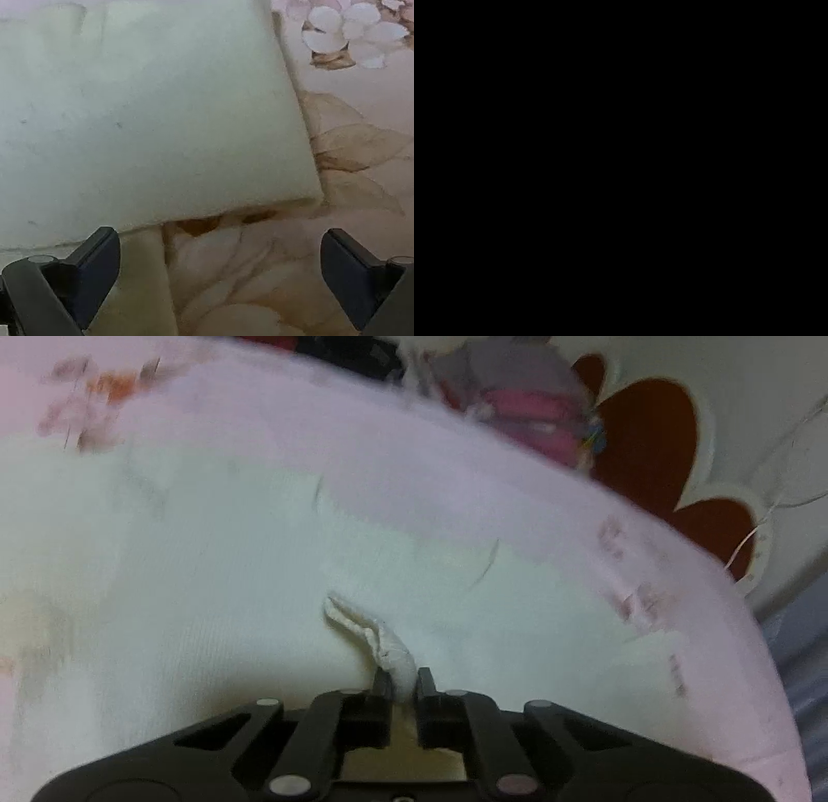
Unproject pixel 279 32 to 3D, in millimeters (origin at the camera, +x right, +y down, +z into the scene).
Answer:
(43, -80, 272)

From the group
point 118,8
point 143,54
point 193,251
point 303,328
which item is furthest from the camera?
point 118,8

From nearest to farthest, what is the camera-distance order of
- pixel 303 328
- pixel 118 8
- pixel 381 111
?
pixel 303 328, pixel 381 111, pixel 118 8

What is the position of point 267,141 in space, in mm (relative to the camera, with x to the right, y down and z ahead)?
(27, -12, 214)

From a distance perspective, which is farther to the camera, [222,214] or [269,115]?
[269,115]

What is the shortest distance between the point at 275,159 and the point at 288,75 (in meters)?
0.058

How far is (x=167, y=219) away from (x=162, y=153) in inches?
1.34

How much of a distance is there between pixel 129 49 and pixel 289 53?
3.54 inches

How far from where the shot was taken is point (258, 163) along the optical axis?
207 mm

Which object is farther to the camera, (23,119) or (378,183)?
(23,119)

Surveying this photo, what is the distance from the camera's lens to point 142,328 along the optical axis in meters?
0.163

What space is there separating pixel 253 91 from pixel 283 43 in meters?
0.048

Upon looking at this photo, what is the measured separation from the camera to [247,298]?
16.9 centimetres

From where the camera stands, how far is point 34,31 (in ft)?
0.962

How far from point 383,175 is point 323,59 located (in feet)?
0.277

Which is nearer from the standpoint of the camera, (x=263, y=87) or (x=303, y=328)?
(x=303, y=328)

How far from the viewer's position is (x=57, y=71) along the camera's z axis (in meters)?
0.261

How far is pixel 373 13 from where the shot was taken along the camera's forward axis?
26.7 centimetres

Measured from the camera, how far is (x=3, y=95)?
0.838 ft

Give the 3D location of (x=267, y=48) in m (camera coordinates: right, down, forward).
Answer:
(0.033, -0.065, 0.253)

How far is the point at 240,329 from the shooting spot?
0.162 meters

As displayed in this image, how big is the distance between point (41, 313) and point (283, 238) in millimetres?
120

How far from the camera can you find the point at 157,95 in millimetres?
237
